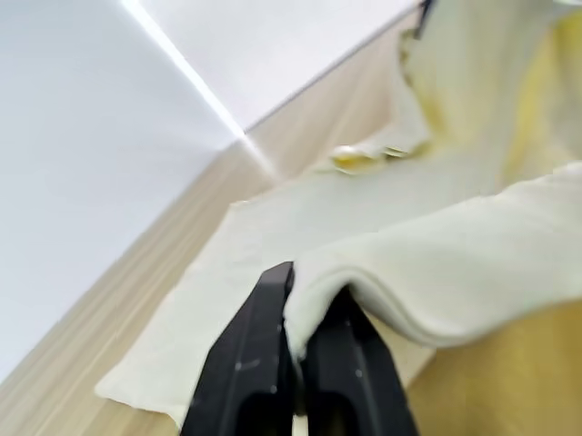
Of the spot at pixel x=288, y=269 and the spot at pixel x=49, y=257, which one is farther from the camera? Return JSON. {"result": "spot at pixel x=49, y=257"}
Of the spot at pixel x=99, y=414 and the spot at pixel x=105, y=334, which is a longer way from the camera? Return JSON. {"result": "spot at pixel x=105, y=334"}
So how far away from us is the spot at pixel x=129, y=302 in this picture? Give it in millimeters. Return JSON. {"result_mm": 435}
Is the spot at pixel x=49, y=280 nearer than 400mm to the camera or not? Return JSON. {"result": false}
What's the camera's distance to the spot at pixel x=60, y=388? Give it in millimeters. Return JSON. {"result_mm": 351}
